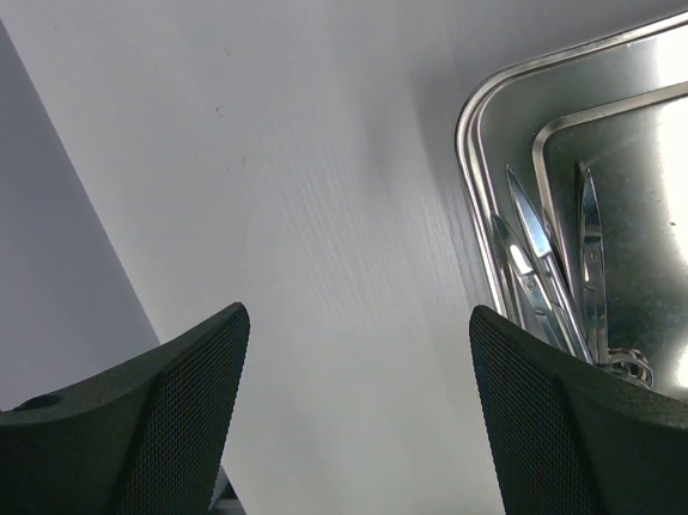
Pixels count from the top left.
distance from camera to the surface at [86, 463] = 6.5 centimetres
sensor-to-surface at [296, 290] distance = 29.9 centimetres
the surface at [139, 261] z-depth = 32.7 centimetres
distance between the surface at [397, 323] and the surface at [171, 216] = 16.0 centimetres
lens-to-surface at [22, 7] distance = 27.6 centimetres
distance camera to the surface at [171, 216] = 30.5 centimetres
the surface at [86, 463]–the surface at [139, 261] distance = 28.4 centimetres
